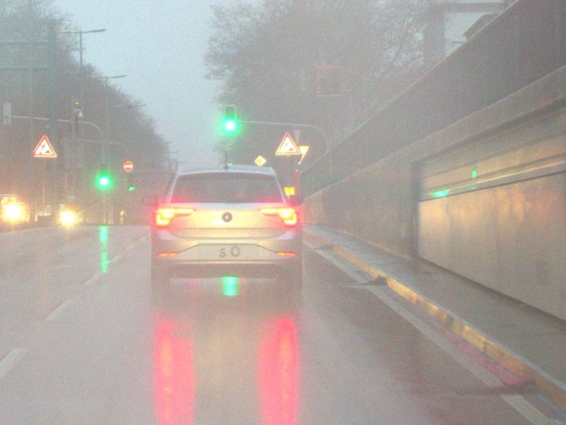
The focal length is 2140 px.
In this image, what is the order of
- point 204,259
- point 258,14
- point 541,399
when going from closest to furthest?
point 541,399 → point 204,259 → point 258,14

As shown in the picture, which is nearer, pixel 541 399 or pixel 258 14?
pixel 541 399

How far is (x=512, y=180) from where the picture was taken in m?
20.8

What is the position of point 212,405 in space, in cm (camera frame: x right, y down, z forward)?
(-74, 203, 2273)

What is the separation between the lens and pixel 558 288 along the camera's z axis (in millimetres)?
17627

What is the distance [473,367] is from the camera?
52.3 feet

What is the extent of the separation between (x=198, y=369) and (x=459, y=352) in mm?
6083

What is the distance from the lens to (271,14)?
2862 inches

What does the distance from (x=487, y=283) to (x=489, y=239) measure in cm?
62

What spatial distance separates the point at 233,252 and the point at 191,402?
1.64 metres

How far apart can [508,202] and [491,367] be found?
473cm

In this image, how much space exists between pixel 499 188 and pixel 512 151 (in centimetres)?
100

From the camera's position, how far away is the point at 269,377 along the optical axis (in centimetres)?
2277

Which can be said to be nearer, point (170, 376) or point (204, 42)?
point (170, 376)

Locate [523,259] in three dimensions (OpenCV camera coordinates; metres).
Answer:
(2.22, 0.43, 19.85)

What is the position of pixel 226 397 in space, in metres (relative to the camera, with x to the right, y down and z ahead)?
(-0.60, 1.96, 22.75)

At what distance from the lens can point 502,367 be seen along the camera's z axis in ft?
50.7

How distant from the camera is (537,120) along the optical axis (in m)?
17.9

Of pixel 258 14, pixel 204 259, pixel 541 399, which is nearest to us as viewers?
pixel 541 399

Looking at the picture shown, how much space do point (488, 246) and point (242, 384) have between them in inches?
118

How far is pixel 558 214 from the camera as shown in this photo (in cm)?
1747

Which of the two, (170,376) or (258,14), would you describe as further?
(258,14)

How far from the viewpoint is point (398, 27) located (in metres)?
72.8
